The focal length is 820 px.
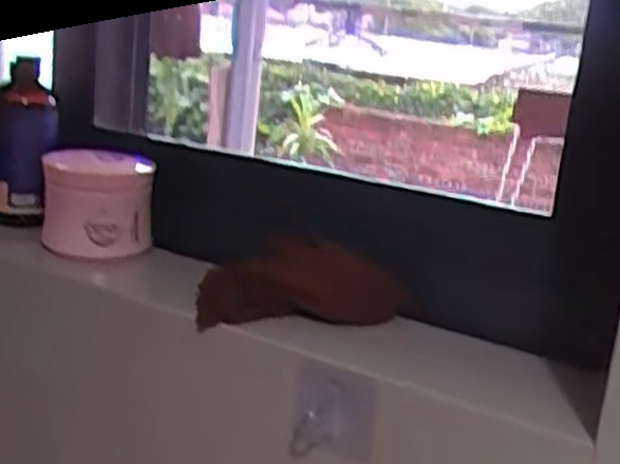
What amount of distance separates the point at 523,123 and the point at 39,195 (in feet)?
7.123

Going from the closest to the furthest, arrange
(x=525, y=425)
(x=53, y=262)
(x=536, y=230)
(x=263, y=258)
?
1. (x=525, y=425)
2. (x=536, y=230)
3. (x=263, y=258)
4. (x=53, y=262)

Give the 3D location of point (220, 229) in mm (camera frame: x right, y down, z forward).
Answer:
(-82, -2, 756)

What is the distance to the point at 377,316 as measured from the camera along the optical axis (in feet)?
2.214

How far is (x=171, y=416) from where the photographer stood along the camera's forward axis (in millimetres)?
685

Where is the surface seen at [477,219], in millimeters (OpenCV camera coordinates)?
(133, -10, 649)

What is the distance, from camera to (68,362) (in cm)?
72.5

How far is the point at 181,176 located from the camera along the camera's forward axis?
801 mm

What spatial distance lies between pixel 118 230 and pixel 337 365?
0.267 m

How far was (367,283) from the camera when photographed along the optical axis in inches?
26.68

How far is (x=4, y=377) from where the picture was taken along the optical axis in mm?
739

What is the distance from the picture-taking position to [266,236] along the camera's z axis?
701 millimetres

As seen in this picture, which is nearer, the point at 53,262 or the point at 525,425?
the point at 525,425

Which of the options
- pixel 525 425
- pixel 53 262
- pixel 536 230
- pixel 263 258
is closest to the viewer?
pixel 525 425

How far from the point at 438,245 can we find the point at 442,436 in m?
0.181

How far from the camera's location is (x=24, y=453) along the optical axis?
0.726m

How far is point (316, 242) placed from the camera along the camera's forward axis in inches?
26.81

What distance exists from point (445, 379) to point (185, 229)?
1.048ft

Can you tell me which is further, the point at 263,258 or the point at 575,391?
the point at 263,258

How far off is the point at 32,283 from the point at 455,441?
42.4cm

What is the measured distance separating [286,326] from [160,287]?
0.132 metres

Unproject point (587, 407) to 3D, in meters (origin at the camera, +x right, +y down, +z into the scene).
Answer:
(0.210, 0.133, 0.614)

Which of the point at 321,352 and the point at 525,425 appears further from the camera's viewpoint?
the point at 321,352
